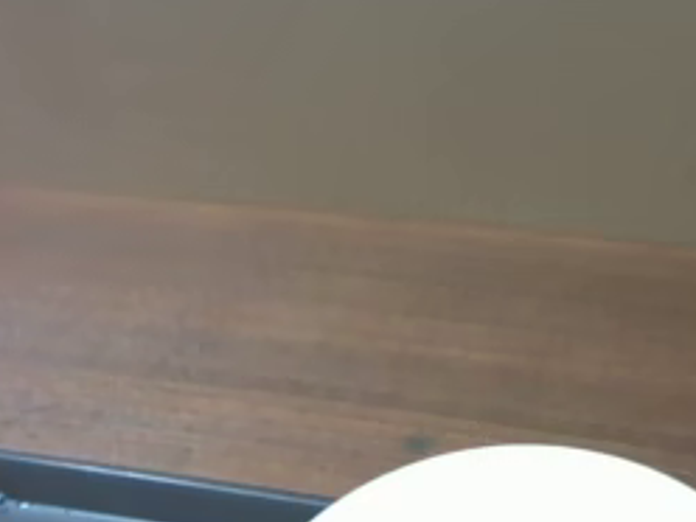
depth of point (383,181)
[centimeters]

That's 66.4 centimeters.

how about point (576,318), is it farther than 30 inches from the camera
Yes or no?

No.

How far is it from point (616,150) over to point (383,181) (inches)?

Looks like 6.7 inches.

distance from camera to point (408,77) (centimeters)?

It's about 62.1 centimeters away.

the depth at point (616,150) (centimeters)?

Close to 58.3 centimeters.

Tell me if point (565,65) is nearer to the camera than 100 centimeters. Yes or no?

Yes.

